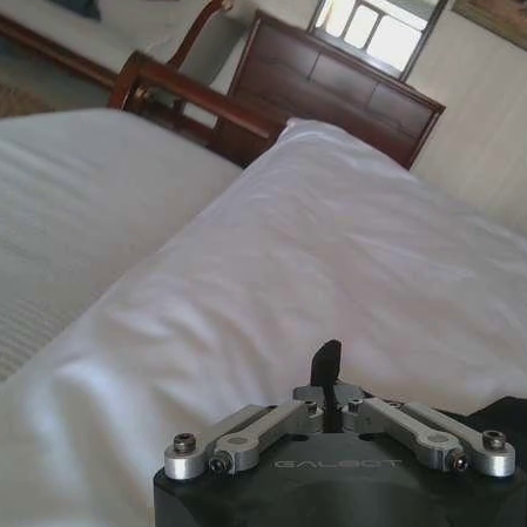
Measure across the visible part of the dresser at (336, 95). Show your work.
True span ≈ 113.8 cm
Edge pixels: (243, 54), (428, 136)
Span in pixels = √((428 − 243)² + (136 − 54)²) = 202 px
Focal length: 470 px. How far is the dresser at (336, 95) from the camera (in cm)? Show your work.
Depth = focal length × true span / span in pixels = 470 × 113.8 / 202 = 264.8 cm
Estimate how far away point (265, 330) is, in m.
0.281
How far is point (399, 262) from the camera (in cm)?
52.8
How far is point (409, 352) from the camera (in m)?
0.330
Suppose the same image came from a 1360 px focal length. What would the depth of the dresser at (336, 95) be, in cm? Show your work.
Depth = focal length × true span / span in pixels = 1360 × 113.8 / 202 = 766.2 cm
